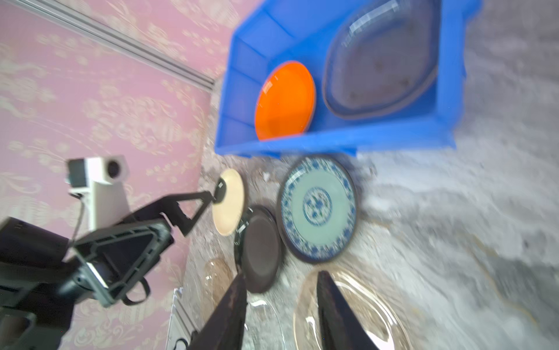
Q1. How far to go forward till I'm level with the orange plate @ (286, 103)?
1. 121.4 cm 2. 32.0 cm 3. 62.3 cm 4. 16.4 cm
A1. 2. 32.0 cm

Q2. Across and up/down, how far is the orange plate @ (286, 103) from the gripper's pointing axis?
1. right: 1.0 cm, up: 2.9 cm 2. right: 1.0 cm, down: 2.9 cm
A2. 1. right: 1.0 cm, up: 2.9 cm

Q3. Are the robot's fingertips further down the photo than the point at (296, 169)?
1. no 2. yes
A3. 2. yes

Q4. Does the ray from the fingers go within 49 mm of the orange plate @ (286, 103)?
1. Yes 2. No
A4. 1. Yes

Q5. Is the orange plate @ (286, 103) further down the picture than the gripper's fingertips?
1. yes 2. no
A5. 2. no

